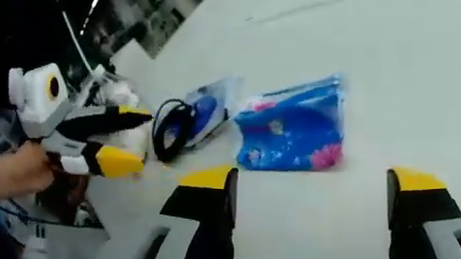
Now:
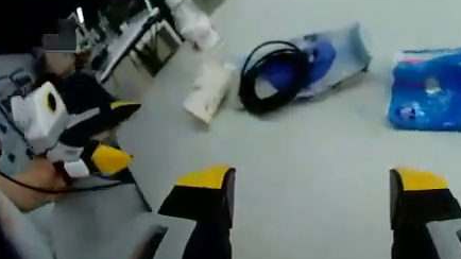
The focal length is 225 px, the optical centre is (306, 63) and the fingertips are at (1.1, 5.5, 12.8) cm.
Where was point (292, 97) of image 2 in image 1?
[182, 147]
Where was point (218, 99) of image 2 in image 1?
[141, 152]
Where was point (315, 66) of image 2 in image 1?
[197, 119]
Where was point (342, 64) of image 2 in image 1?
[218, 113]
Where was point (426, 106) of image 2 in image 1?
[271, 148]
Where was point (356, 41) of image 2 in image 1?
[224, 93]
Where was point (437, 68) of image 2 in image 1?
[279, 112]
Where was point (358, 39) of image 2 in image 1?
[225, 91]
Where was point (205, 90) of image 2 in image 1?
[130, 147]
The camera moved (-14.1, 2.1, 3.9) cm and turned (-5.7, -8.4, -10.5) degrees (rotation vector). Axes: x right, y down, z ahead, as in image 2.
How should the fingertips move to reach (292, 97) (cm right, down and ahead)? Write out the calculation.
In image 1: (182, 147)
Lens distortion: too large to triangulate
Depth by eye ~ 27.9 cm
Right of the camera = (x - centre x) * depth / focal length = (292 - 306) * 27.9 / 225 = -1.7 cm
Down from the camera = (y - centre y) * depth / focal length = (97 - 63) * 27.9 / 225 = 4.2 cm
From the fingertips = (right, down, depth) - fingertips = (-1.7, 4.2, 27.9) - (1.1, 5.5, 12.8) = (-2.8, -1.3, 15.1) cm
Between the fingers? no
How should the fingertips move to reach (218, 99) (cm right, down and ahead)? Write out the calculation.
In image 1: (141, 152)
Lens distortion: too large to triangulate
Depth by eye ~ 32.7 cm
Right of the camera ~ -13.7 cm
Down from the camera ~ 5.6 cm
From the fingertips = (right, down, depth) - fingertips = (-13.7, 5.6, 32.7) - (1.1, 5.5, 12.8) = (-14.8, 0.1, 19.9) cm
Between the fingers? no
